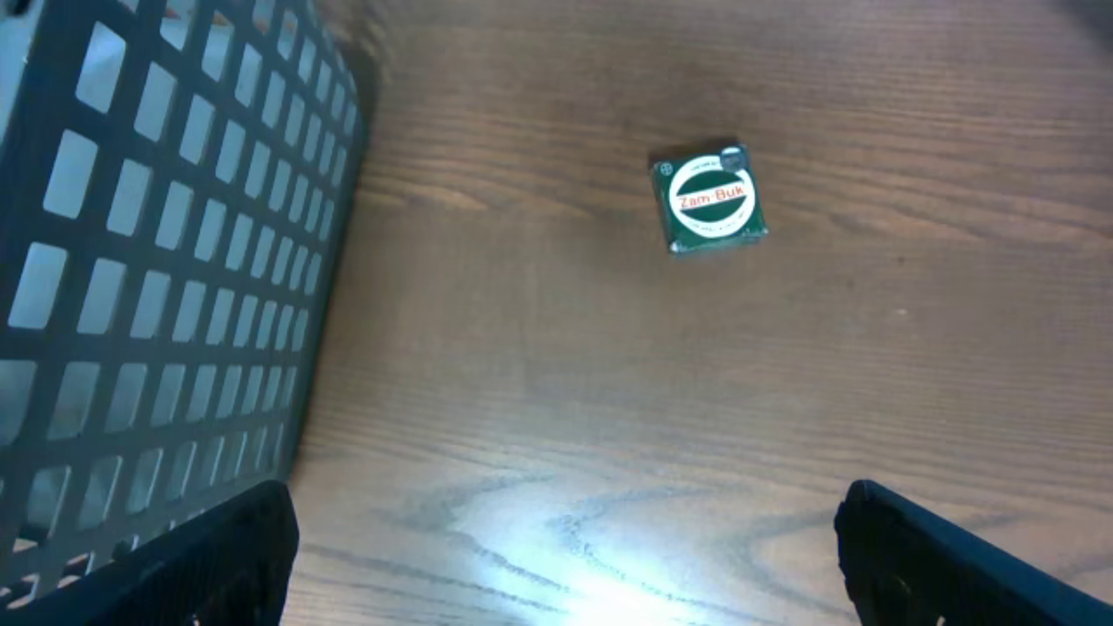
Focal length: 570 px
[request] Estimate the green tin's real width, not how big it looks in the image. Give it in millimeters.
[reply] It's about 64 mm across.
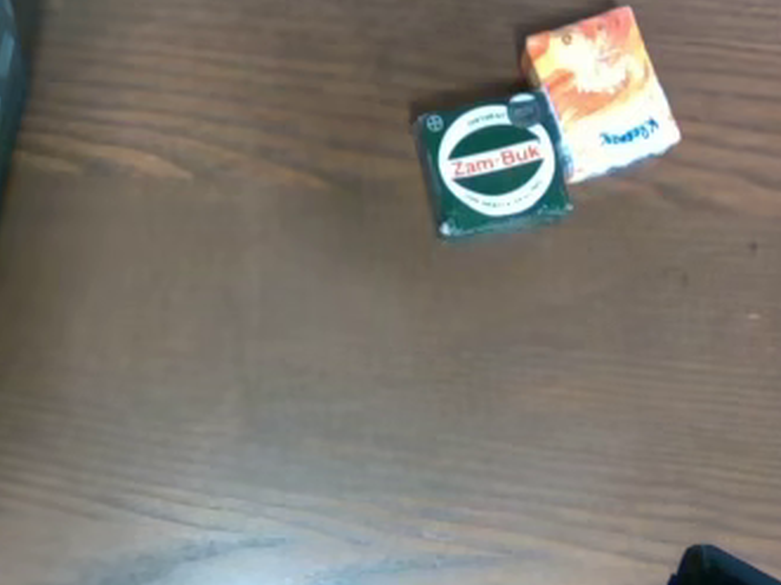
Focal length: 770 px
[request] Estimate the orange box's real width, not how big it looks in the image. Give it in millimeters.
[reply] It's about 49 mm across.
